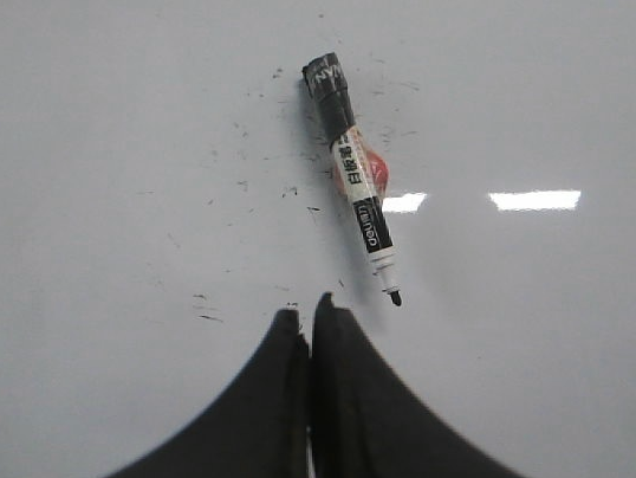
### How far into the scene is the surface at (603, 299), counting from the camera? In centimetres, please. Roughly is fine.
32 cm

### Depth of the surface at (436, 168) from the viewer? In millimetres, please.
328 mm

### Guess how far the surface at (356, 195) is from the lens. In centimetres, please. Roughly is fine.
30 cm

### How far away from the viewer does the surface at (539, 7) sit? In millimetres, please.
326 mm

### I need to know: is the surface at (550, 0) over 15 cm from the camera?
yes

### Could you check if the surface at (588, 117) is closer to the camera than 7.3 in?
no

